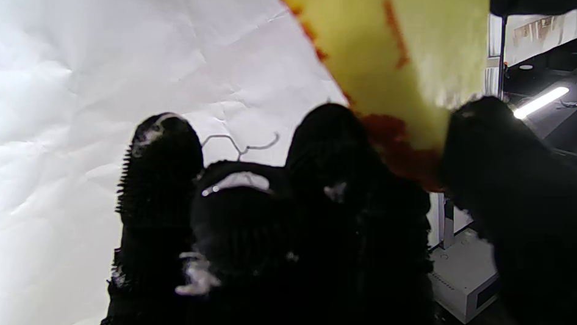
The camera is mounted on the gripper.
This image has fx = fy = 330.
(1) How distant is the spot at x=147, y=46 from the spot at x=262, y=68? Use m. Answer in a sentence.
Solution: The estimated distance from the spot at x=147, y=46 to the spot at x=262, y=68 is 0.247m.
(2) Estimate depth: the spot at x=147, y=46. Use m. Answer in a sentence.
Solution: The image puts the spot at x=147, y=46 at a depth of 0.707m.
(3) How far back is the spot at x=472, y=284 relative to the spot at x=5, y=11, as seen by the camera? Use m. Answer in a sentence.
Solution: The depth of the spot at x=472, y=284 exceeds that of the spot at x=5, y=11 by 1.602m.
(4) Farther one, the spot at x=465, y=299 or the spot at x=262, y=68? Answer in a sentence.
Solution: Comparing how far the spot at x=465, y=299 and the spot at x=262, y=68 are from the camera, the farther is the spot at x=465, y=299.
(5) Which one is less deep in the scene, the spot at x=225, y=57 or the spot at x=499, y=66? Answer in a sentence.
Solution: In the comparison between the spot at x=225, y=57 and the spot at x=499, y=66, the closer to the camera is the spot at x=225, y=57.
